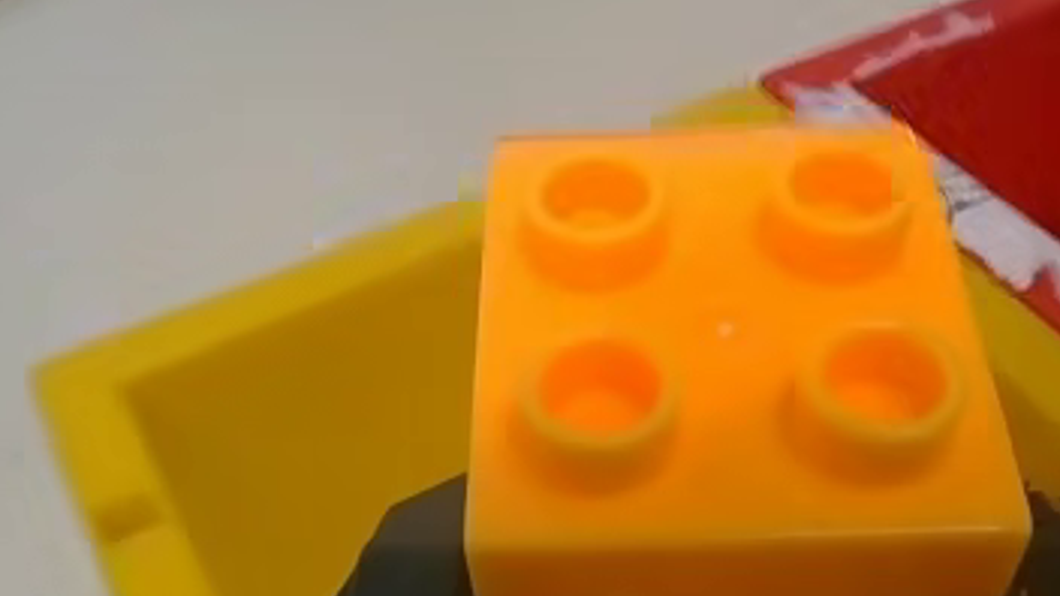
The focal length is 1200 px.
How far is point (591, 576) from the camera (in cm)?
7.3
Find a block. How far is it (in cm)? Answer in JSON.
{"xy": [724, 489], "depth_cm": 7.3}
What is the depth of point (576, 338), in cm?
7.6
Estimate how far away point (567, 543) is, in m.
0.071
